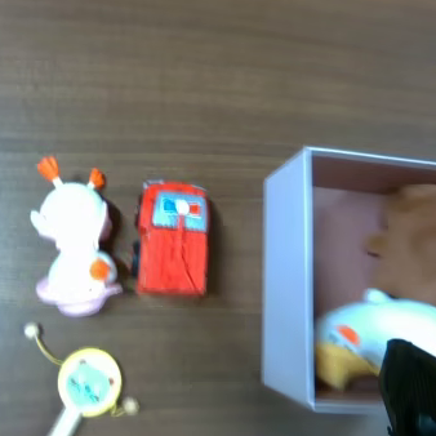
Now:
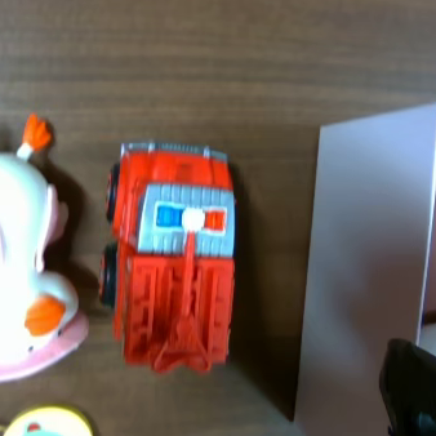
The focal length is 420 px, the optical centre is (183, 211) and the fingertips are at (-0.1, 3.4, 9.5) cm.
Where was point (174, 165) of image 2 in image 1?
[174, 188]
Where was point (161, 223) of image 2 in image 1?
[165, 209]
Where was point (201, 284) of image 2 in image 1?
[188, 245]
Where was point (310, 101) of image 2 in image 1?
[257, 165]
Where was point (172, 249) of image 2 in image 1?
[171, 225]
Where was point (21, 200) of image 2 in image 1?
[90, 205]
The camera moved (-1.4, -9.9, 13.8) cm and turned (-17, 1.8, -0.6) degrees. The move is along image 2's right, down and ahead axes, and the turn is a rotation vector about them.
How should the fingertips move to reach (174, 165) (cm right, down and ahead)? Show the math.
In image 1: (174, 188)
Lens distortion: small
With the camera's turn undone = (174, 188) rotated by (17, -1.8, 0.6) degrees = (161, 57)
Disparity in y = 57 - 165 = -108 px
Pixels from centre = 57 - 211 = -154 px
Depth = (focal length * move down - pixels from centre * move ahead) / disparity = (420 * (-9.9) - (-154) * 13.8) / (-108) = (-4158 - (-2125.2)) / (-108) = -2032.8 / (-108) = 18.8 cm
Right of the camera = (x - centre x) * depth / focal length = (174 - 183) * 18.8 / 420 = -0.4 cm
Down from the camera = (y - centre y) * depth / focal length = (165 - 211) * 18.8 / 420 = -2.1 cm
Offset = (right, down, depth) - fingertips = (-0.4, -2.1, 18.8) - (-0.1, 3.4, 9.5) = (-0.3, -5.5, 9.3) cm
Would the fingertips close on that exact spot? no
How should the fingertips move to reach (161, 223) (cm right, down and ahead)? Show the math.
In image 1: (165, 209)
Lens distortion: small
With the camera's turn undone = (165, 209) rotated by (17, -1.8, 0.6) degrees = (151, 80)
Disparity in y = 80 - 223 = -143 px
Pixels from centre = 80 - 211 = -131 px
Depth = (focal length * move down - pixels from centre * move ahead) / disparity = (420 * (-9.9) - (-131) * 13.8) / (-143) = (-4158 - (-1807.8)) / (-143) = -2350.2 / (-143) = 16.4 cm
Right of the camera = (x - centre x) * depth / focal length = (161 - 183) * 16.4 / 420 = -0.9 cm
Down from the camera = (y - centre y) * depth / focal length = (223 - 211) * 16.4 / 420 = 0.5 cm
Offset = (right, down, depth) - fingertips = (-0.9, 0.5, 16.4) - (-0.1, 3.4, 9.5) = (-0.8, -2.9, 6.9) cm
Would the fingertips close on that exact spot? no
